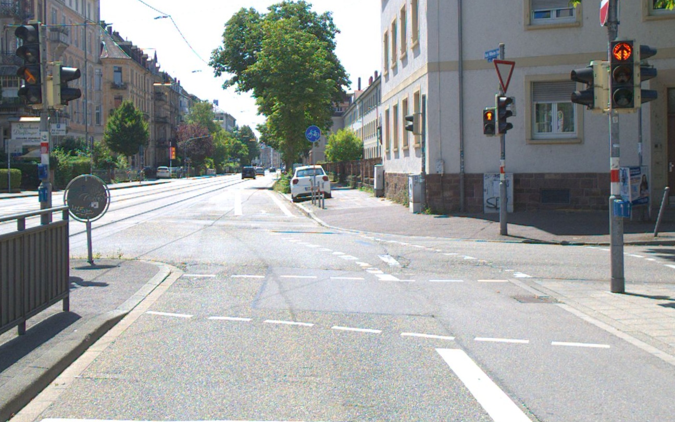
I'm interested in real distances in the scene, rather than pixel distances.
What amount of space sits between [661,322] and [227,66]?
177 feet

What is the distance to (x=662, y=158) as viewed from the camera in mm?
22658

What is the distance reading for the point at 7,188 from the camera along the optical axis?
47.9 meters

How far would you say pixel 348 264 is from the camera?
43.8 ft

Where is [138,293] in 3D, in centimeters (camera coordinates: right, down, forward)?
(-240, 95, 1011)

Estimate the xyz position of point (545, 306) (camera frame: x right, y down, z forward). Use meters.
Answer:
(2.39, 1.04, 9.92)

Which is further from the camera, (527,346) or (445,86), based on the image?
(445,86)

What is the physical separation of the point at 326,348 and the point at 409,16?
21.7 metres

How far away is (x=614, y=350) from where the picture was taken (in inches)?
295

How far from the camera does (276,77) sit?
5277cm

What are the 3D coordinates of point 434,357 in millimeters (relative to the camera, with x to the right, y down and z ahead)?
(805, 1162, 7109)

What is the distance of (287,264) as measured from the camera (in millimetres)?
13222

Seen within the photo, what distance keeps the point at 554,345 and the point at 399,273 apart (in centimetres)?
508

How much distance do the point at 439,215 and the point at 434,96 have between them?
3.28 m

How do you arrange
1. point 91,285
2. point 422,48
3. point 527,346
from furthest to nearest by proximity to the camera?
point 422,48 → point 91,285 → point 527,346

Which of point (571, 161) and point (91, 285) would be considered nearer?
point (91, 285)

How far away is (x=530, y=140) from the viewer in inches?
922

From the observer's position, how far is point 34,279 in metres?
7.23

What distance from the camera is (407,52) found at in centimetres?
2800

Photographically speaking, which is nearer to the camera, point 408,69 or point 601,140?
point 601,140

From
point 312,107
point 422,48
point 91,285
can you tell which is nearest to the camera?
point 91,285

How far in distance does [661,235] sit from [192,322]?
40.6ft

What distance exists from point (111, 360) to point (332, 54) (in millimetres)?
60193
